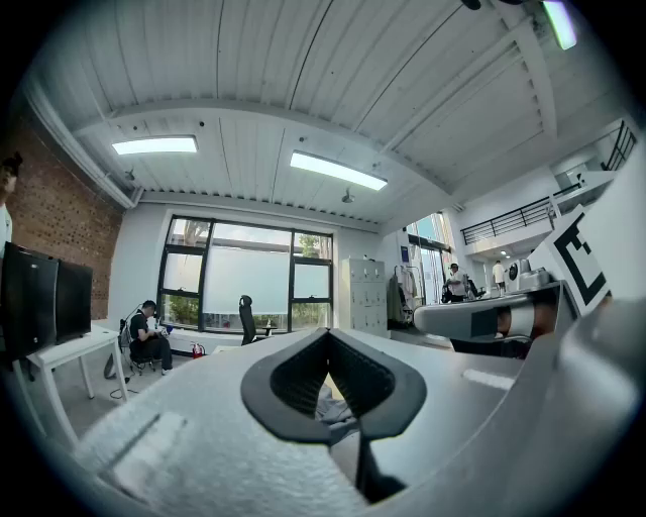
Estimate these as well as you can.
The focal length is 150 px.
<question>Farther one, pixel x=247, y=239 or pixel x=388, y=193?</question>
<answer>Pixel x=247, y=239</answer>
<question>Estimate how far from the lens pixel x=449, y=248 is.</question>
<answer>Around 16.9 ft</answer>
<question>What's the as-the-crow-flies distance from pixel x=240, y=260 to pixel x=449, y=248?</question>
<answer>Around 23.3 ft</answer>
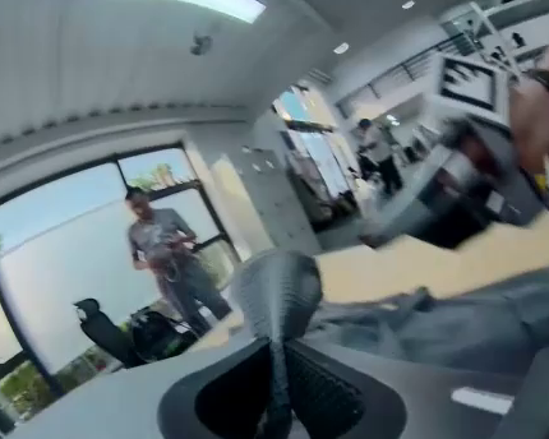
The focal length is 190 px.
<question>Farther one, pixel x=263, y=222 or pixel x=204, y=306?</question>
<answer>Pixel x=263, y=222</answer>
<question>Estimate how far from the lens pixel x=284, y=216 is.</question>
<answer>Around 7.8 ft</answer>
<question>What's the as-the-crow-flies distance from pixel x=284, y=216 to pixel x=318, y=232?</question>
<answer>Around 3.3 ft</answer>
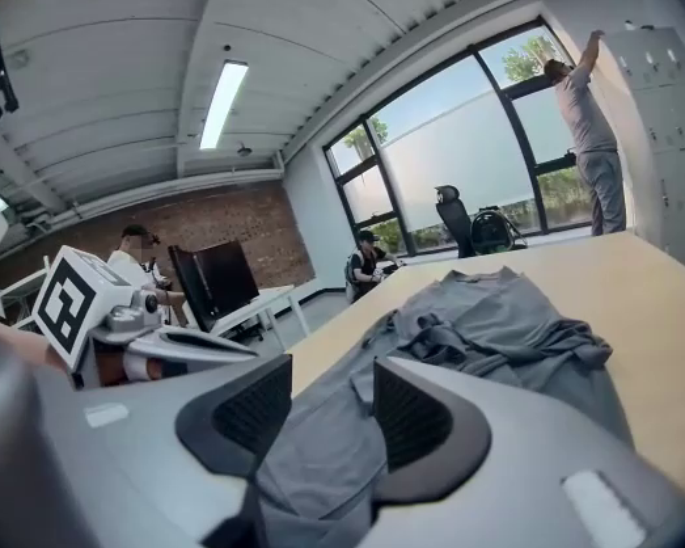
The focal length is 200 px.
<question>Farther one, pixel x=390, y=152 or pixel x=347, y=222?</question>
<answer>Pixel x=347, y=222</answer>
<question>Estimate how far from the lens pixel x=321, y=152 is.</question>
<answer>Around 9.5 ft</answer>
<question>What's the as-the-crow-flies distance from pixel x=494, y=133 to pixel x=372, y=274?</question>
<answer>Around 6.7 ft</answer>
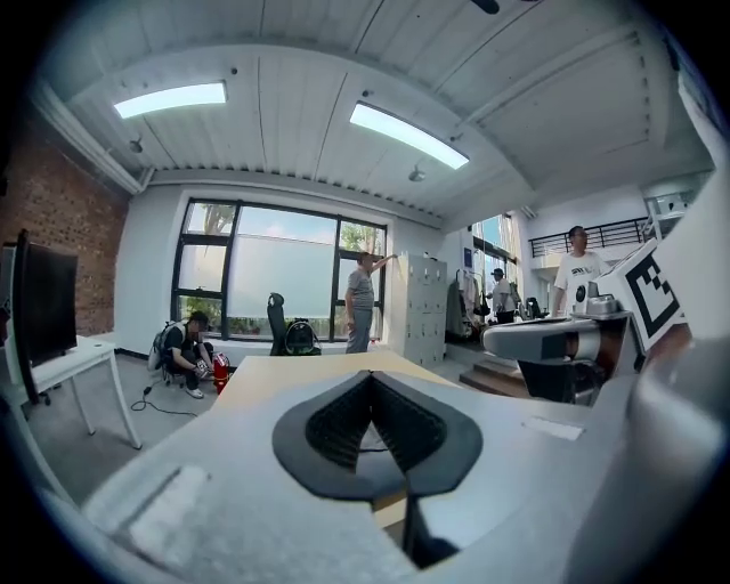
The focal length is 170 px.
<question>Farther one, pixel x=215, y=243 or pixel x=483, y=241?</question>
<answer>Pixel x=483, y=241</answer>
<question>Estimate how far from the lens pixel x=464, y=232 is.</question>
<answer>Around 12.1 ft</answer>
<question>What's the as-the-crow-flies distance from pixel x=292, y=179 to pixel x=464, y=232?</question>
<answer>Around 12.3 ft</answer>
